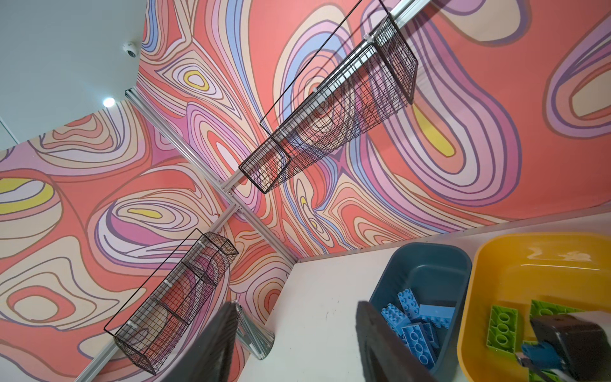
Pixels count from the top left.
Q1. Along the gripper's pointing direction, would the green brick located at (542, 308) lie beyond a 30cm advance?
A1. no

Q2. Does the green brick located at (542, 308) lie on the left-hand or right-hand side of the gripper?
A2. right

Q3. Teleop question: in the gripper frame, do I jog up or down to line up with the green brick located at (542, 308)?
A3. down

